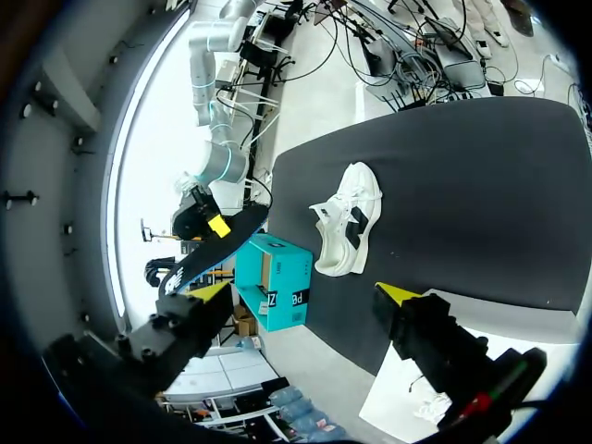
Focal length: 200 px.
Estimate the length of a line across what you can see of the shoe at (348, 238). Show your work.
Actual size ≈ 24.0 cm
Endpoints: (343, 176), (352, 272)
Size in pixels = sqrt((352 - 343)^2 + (272 - 176)^2) = 96 px
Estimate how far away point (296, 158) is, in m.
0.791
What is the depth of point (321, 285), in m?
0.609
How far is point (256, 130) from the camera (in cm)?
343.4
